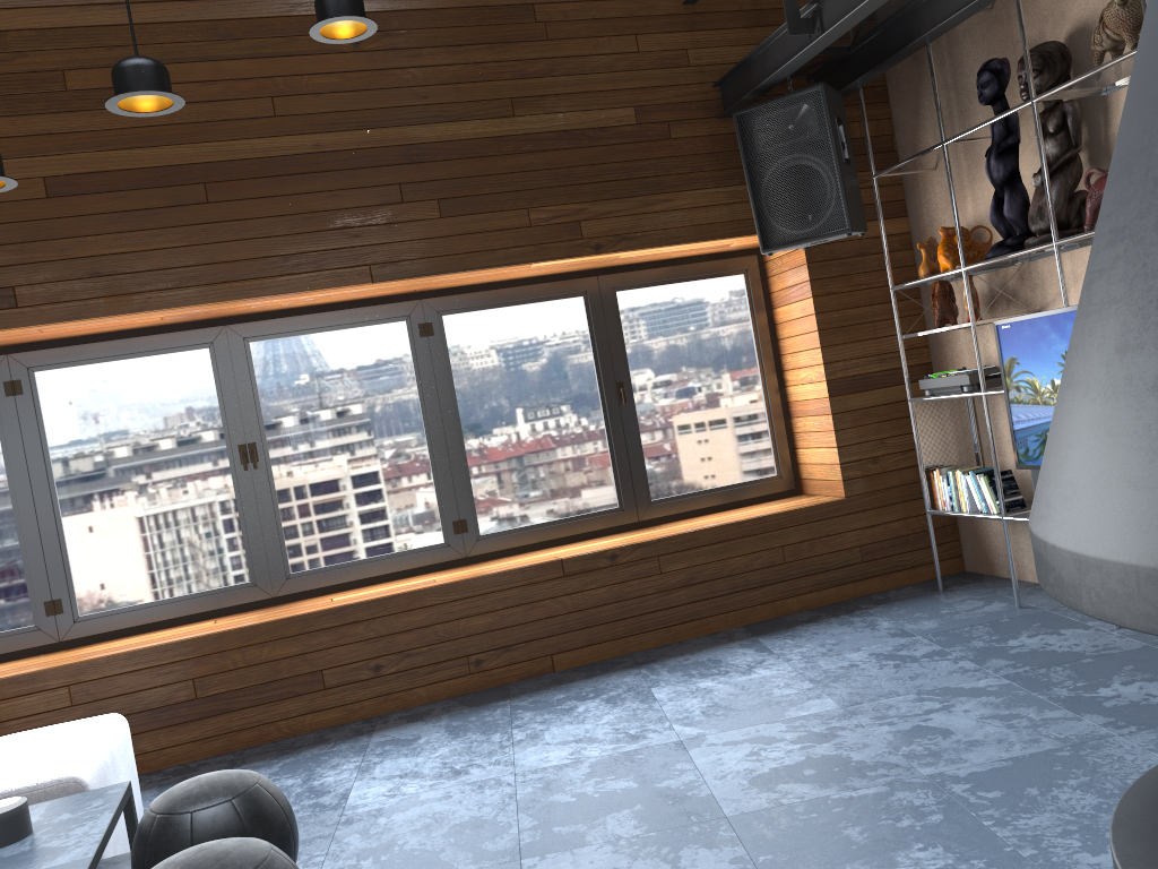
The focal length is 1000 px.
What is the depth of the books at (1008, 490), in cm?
468.8
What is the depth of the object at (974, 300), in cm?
474.0
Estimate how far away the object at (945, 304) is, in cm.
493.1
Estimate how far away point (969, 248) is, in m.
4.63
